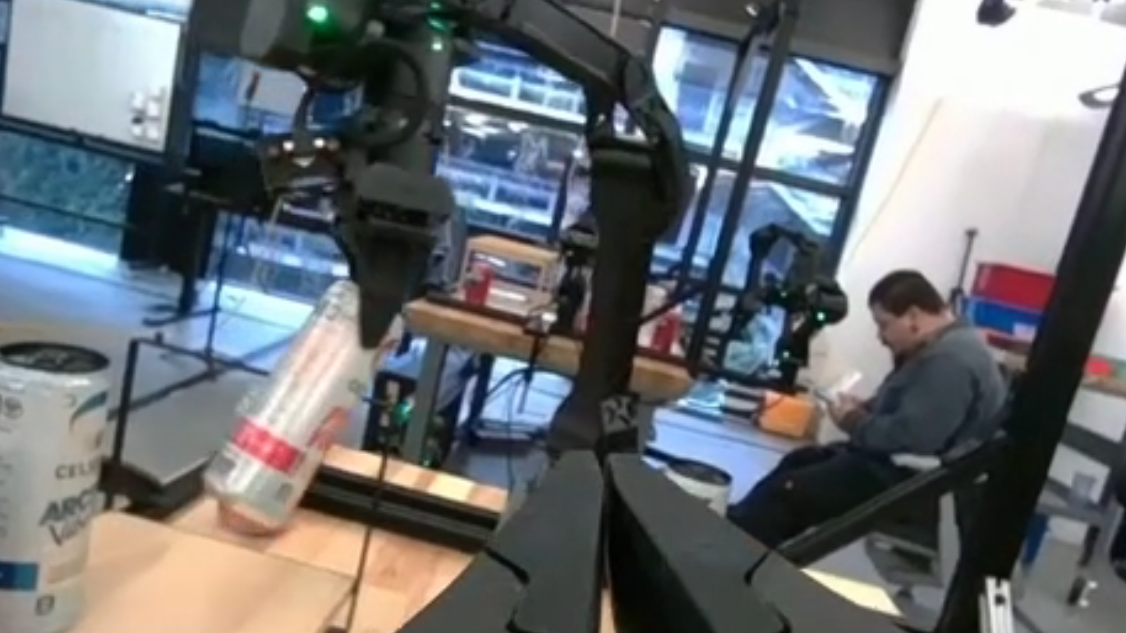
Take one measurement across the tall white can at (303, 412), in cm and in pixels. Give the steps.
True span ≈ 5.9 cm
Edges: (259, 385), (339, 435)
Apparent span = √((339 − 259)² + (435 − 385)²) = 94 px
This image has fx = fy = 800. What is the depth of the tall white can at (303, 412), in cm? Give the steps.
Depth = focal length × true span ÷ apparent span = 800 × 5.9 ÷ 94 = 50.2 cm
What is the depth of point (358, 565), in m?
0.693
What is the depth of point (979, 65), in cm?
403.7
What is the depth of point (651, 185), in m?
0.653
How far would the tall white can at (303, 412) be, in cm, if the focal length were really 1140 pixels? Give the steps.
Depth = focal length × true span ÷ apparent span = 1140 × 5.9 ÷ 94 = 71.6 cm
